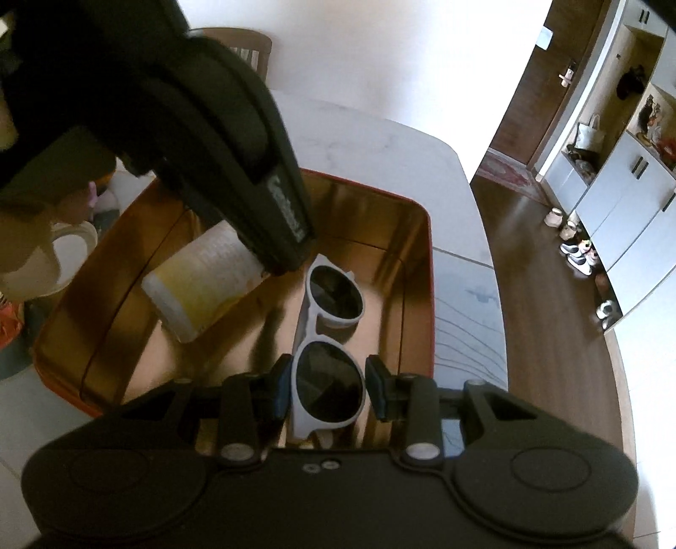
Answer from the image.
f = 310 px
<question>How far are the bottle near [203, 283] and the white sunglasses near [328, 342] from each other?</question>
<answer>6.7 centimeters.</answer>
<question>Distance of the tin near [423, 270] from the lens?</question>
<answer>18.1 centimeters.</answer>
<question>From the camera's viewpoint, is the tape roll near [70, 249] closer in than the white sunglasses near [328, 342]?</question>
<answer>No.</answer>
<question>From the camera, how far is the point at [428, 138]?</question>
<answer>43.1 centimeters.</answer>
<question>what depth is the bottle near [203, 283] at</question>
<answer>14.4 centimeters.</answer>
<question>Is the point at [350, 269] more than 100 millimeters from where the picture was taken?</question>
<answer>Yes.</answer>
